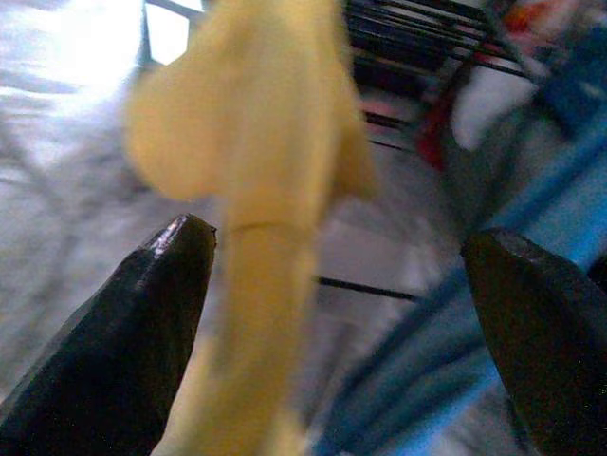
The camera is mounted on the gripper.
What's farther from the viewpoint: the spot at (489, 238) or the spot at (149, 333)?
The spot at (489, 238)
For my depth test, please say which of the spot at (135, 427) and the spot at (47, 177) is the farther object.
The spot at (47, 177)
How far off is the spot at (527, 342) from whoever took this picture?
74 millimetres
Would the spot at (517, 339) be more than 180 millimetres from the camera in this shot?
Nope
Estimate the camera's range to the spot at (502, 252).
82 millimetres
